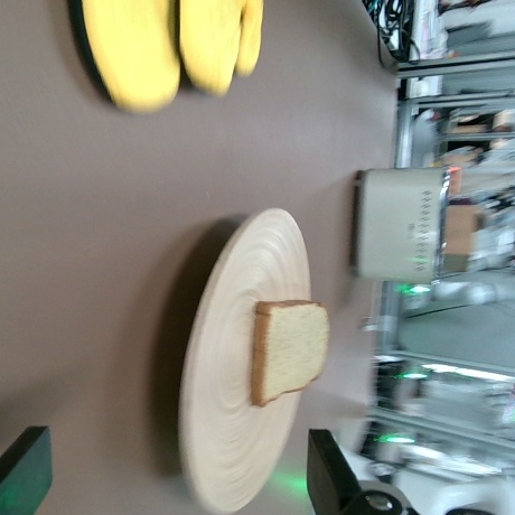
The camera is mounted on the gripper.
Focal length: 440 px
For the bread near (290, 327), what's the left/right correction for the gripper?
The off-center distance of the bread near (290, 327) from the gripper centerline is 10.0cm right.
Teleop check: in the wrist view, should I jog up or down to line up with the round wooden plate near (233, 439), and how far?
Looking through the wrist camera, the vertical separation between the gripper's forward line and the round wooden plate is 13.0cm down.
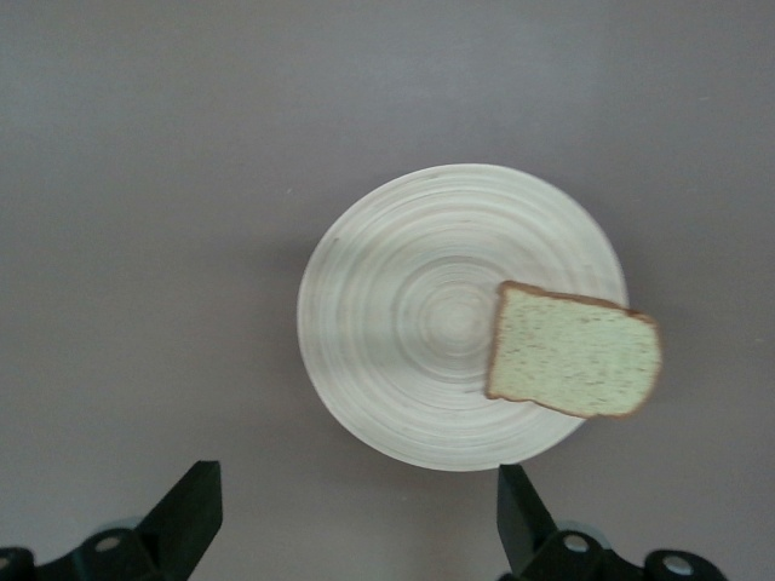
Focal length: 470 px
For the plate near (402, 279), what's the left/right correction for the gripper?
The off-center distance of the plate from the gripper centerline is 2.1cm right.
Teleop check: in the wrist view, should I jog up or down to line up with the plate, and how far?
Looking through the wrist camera, the vertical separation between the gripper's forward line and the plate is 5.3cm up.
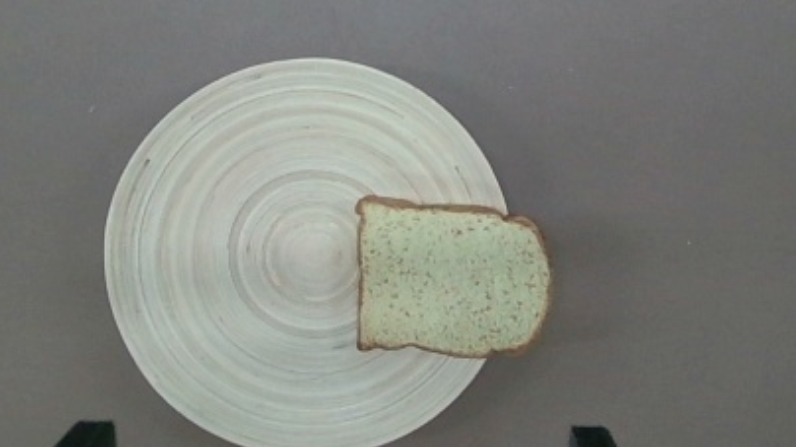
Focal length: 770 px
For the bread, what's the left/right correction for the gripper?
The off-center distance of the bread from the gripper centerline is 5.4cm right.
